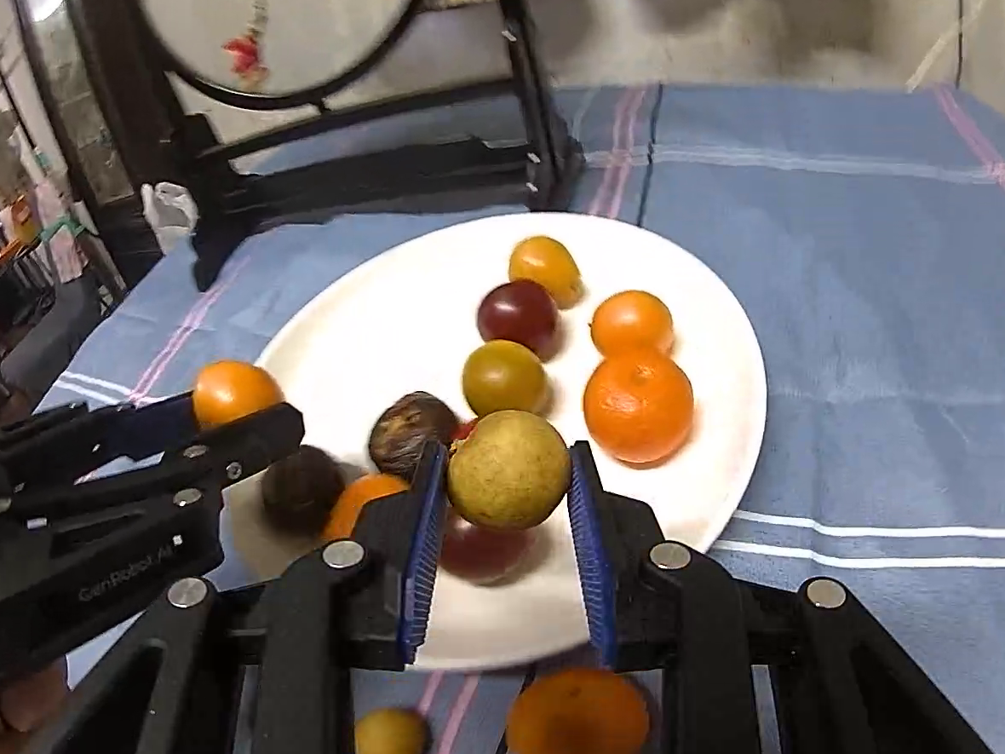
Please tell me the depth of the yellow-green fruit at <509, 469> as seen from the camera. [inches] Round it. approx. 4 in
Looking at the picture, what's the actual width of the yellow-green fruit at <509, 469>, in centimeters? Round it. approx. 3 cm
